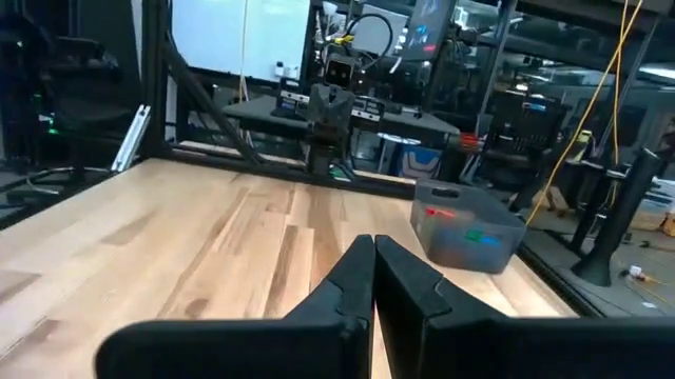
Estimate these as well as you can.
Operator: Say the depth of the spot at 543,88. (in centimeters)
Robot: 349.4 centimeters.
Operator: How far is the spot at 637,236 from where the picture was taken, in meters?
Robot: That's 3.444 meters.
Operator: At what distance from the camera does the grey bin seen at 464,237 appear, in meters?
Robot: The camera is 0.501 meters from the grey bin seen at 464,237.
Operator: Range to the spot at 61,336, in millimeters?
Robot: Around 277 millimeters.
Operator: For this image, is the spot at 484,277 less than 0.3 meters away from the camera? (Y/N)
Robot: N
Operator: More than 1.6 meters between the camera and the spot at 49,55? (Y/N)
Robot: N
